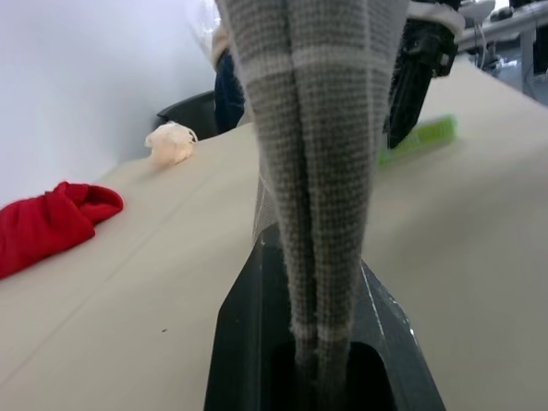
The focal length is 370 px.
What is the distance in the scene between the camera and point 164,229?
408 millimetres

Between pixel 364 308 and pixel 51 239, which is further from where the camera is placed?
pixel 51 239

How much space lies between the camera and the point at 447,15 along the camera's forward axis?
26.5 centimetres

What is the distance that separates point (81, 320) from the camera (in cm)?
27.9

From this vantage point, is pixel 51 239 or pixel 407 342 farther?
pixel 51 239

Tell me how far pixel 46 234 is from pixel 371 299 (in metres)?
0.46

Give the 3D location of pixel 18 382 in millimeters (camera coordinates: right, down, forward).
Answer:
(-164, 115, 229)

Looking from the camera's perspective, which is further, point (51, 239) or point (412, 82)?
point (51, 239)

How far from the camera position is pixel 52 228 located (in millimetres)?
426

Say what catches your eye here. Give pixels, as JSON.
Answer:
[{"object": "plaid fabric", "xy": [313, 126]}]

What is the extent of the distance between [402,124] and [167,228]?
0.878 feet

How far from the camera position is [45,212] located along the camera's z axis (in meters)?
0.43

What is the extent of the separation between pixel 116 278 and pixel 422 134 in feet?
0.99

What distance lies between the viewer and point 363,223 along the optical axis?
0.191ft

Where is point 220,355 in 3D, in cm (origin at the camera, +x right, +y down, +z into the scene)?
(-0.9, 2.5, 6.1)

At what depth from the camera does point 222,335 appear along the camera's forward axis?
64mm

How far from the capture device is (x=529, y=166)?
252 millimetres

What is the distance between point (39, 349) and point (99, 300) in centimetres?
5.4
